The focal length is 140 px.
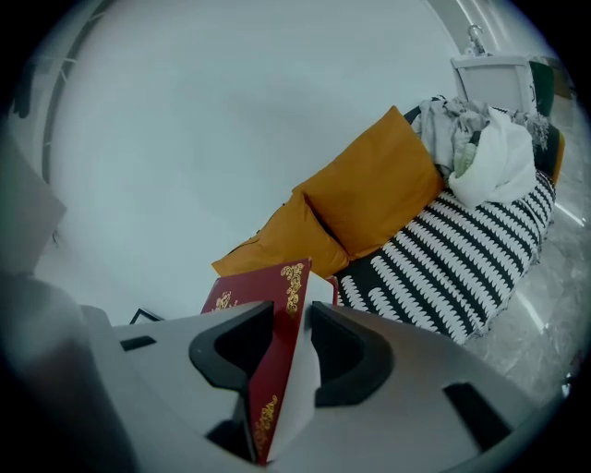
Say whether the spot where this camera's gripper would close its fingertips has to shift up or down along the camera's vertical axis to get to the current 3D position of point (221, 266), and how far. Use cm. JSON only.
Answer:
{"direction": "down", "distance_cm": 9.2}

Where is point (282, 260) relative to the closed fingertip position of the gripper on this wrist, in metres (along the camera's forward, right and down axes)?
(0.359, -0.040, 0.033)

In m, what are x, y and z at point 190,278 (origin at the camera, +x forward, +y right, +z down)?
(0.755, -0.680, 0.284)

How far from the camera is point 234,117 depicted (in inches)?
16.25

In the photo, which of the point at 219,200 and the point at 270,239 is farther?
the point at 219,200

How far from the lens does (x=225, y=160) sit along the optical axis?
1.622 feet

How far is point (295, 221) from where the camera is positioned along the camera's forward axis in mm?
441

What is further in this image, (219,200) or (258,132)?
(219,200)

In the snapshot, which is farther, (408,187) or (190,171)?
(190,171)

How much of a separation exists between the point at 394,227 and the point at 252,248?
0.549 m

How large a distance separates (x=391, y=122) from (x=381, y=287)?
586 millimetres

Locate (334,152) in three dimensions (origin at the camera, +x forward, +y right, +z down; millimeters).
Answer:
(528, 164, -346)

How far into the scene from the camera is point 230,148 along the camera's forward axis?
0.473 m

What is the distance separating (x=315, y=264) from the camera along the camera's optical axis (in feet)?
1.595

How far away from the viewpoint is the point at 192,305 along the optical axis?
715 millimetres

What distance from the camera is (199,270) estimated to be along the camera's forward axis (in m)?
0.754

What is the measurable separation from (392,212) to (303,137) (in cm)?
44.1

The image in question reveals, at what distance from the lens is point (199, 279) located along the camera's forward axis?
2.538ft

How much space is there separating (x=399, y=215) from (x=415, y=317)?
1.113 feet

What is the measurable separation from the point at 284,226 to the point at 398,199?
40.5 cm

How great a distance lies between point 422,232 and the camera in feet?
1.303

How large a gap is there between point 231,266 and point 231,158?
1.470ft

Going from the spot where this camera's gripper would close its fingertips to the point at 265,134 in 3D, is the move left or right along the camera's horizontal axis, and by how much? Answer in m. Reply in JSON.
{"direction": "left", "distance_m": 0.110}

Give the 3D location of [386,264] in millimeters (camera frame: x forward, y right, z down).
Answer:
(430, 315, 104)

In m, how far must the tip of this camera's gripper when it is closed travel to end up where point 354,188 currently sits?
0.416
